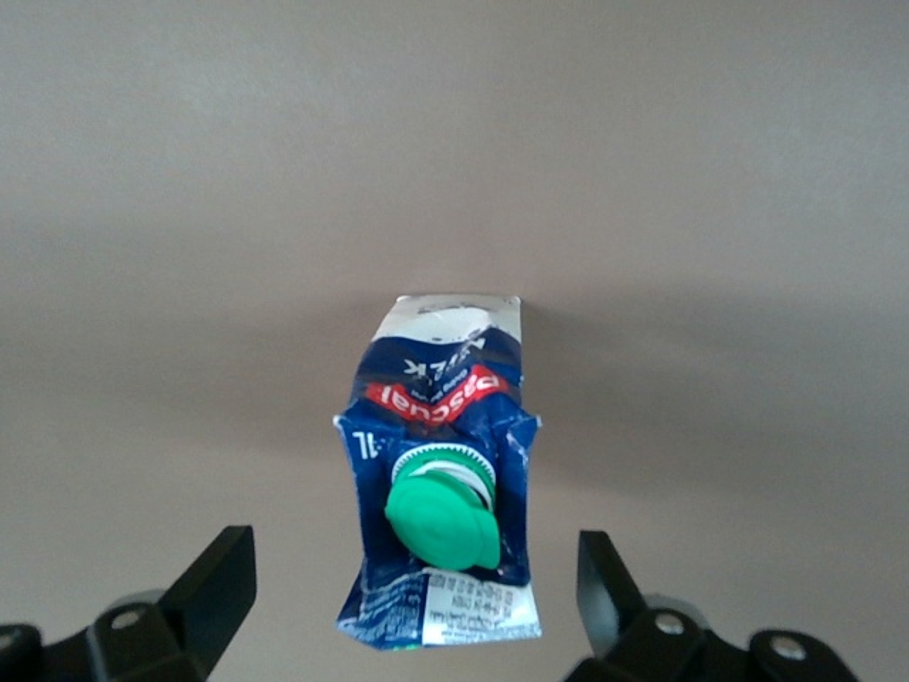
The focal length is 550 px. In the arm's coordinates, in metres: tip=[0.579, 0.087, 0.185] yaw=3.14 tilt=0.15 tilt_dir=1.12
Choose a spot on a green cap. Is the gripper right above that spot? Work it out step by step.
Green cap: pixel (441, 515)
Where the gripper would land: (421, 543)
Gap right in the picture ≈ 0.007 m
Gap up in the picture ≈ 0.014 m
Picture right, in the arm's axes = (cos(yaw), sin(yaw)) = (cos(3.14), sin(3.14)) = (-1.000, 0.002)
Picture up, in the arm's axes = (-sin(yaw), cos(yaw)) = (-0.002, -1.000)
Move = gap right × picture right + gap up × picture up = 0.007 × (-1.000, 0.002) + 0.014 × (-0.002, -1.000) = (-0.007, -0.014) m
Target = tip + move = (0.579, 0.087) + (-0.007, -0.014) = (0.572, 0.073) m
Distance to move = √((-0.007)² + (-0.014)²) = 0.016 m
Lined up (within 0.02 m)? 0.016 < 0.02, so yes
